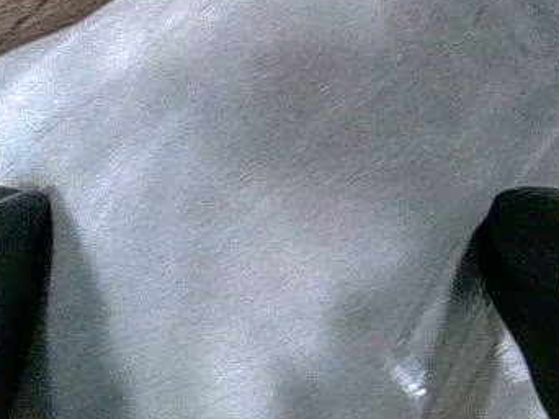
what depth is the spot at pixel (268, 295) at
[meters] 0.095
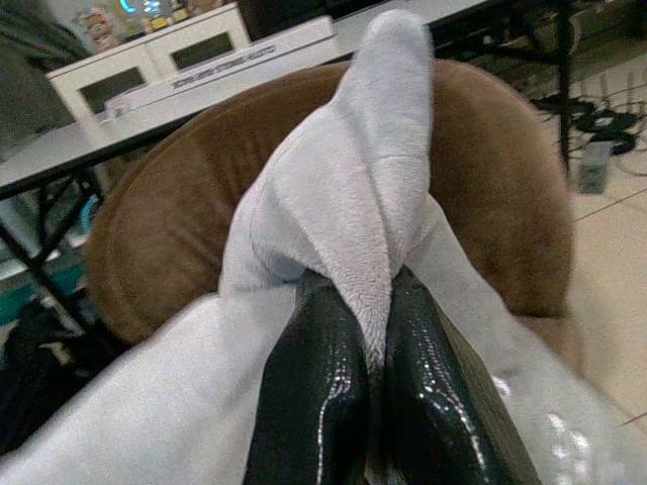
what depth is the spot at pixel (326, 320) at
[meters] 0.066
